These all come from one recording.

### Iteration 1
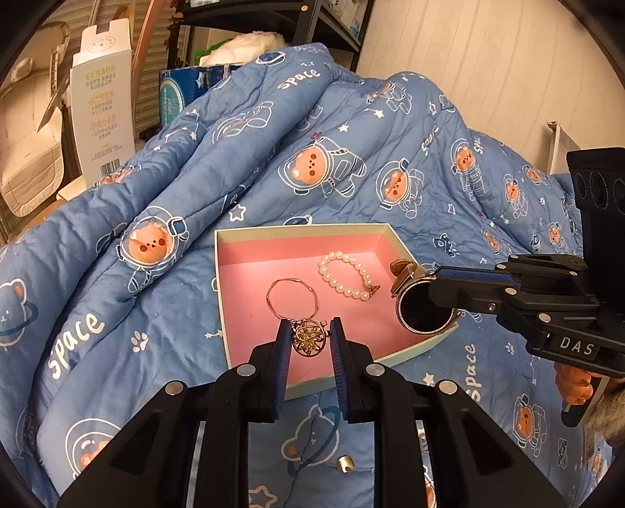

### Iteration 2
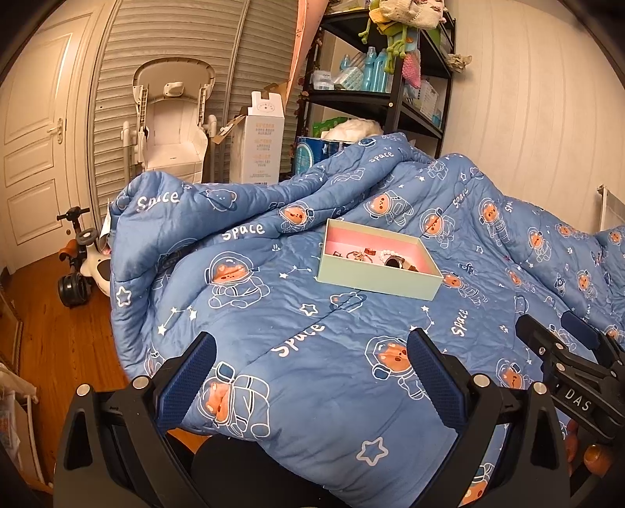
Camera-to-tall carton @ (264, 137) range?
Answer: Around 61.5 cm.
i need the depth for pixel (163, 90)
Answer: Around 82.6 cm.
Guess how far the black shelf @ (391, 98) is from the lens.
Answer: Around 69.2 cm.
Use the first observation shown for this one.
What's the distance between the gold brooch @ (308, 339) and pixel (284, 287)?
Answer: Around 12.7 cm.
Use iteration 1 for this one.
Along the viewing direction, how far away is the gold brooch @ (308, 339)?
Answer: Around 12.0 cm.
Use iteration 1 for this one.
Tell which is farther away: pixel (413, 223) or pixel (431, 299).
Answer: Pixel (413, 223).
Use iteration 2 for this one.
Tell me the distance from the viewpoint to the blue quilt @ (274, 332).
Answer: Around 25.4 cm.
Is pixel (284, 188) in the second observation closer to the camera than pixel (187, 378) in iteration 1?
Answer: No.
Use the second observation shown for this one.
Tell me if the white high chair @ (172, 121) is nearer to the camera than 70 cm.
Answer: No.
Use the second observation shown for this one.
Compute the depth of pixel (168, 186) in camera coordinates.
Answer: Around 30.4 cm.
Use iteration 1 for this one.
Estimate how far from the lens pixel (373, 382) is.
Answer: Around 7.3 cm.
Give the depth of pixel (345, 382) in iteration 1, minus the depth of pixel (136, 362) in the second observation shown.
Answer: -17.9 cm.
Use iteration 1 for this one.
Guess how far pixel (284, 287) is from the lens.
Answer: Around 24.3 cm.
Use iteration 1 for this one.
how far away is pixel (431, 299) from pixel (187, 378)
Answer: Around 18.2 cm.
